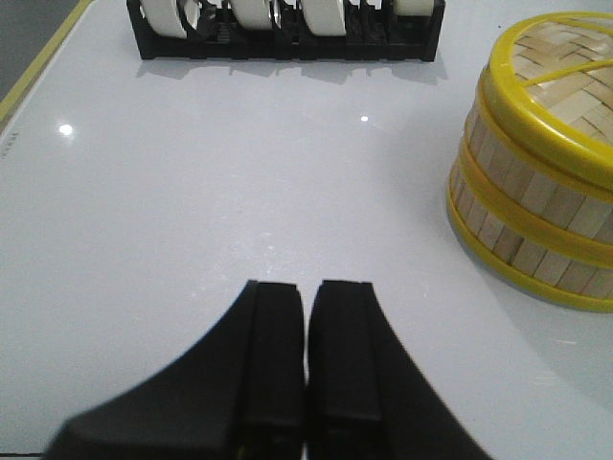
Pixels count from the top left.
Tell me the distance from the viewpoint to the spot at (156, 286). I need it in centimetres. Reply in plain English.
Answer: In camera coordinates, the spot at (156, 286) has a depth of 39.6 cm.
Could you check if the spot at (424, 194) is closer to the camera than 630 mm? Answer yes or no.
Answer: yes
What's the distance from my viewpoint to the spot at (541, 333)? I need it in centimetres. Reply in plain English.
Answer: The estimated depth of the spot at (541, 333) from the camera is 36.7 cm.
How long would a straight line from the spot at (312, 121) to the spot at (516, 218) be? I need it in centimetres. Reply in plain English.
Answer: From the spot at (312, 121) to the spot at (516, 218) it is 27.3 cm.
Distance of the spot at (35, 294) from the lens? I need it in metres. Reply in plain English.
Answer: The camera sees the spot at (35, 294) at a depth of 0.391 m.
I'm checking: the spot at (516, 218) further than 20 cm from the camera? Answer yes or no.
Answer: yes
